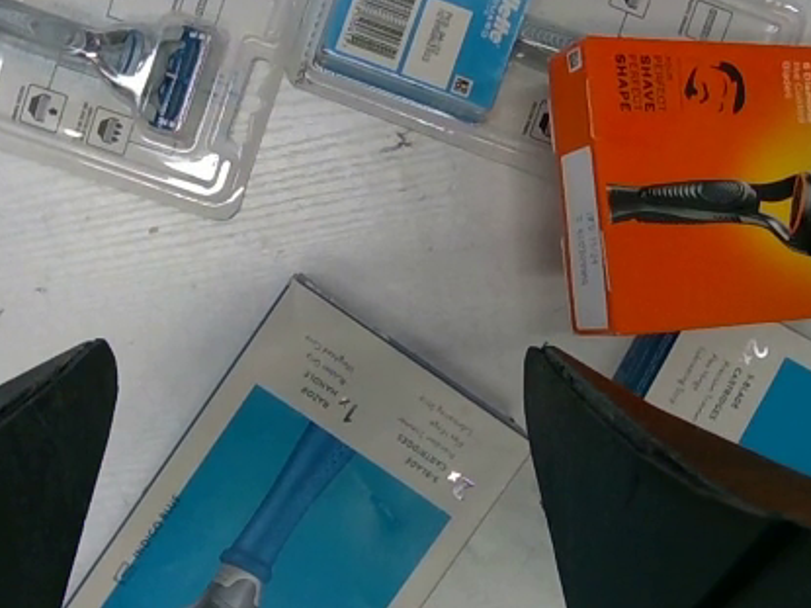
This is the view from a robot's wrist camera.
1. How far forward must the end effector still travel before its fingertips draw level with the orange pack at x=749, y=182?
Still 4.5 inches.
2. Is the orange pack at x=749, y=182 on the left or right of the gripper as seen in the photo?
Right, that's it.
